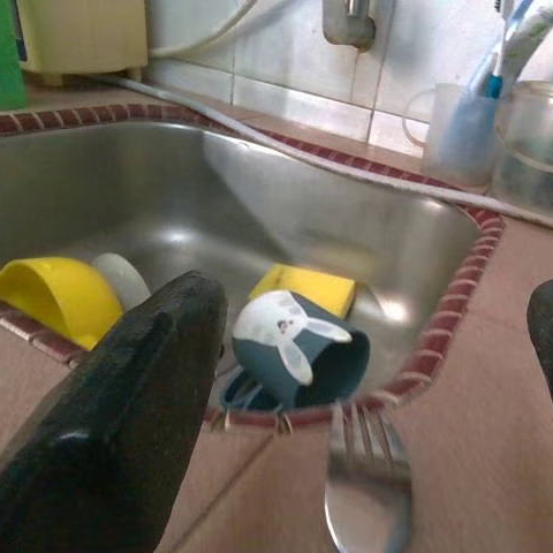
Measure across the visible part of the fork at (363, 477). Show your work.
Actual size ≈ 2.5 cm
Edge pixels: (327, 477), (410, 477)
Size in the image = 410 − 327 = 83 px
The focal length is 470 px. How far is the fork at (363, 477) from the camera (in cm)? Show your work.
Depth = focal length × actual size / size in the image = 470 × 2.5 / 83 = 14.2 cm
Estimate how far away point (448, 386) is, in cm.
18.2
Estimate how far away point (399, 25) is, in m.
0.452
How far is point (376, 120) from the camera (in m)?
0.497
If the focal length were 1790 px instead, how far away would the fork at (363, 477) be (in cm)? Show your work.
Depth = focal length × actual size / size in the image = 1790 × 2.5 / 83 = 53.9 cm
